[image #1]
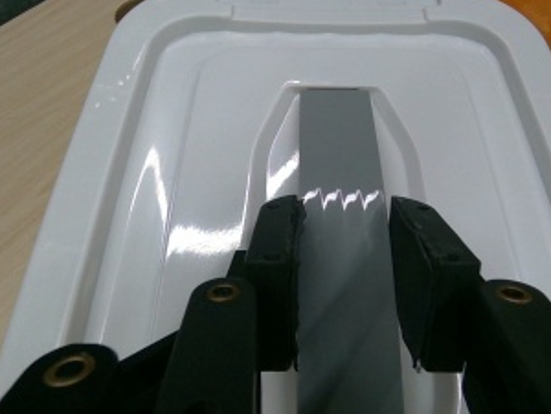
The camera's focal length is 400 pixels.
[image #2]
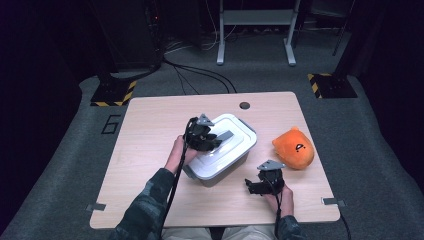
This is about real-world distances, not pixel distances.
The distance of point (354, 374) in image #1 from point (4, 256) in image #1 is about 26.1 cm.
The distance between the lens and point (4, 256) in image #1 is 26.6 cm.
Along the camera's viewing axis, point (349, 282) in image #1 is 9.4 cm out.
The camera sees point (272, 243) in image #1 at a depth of 8.3 cm.
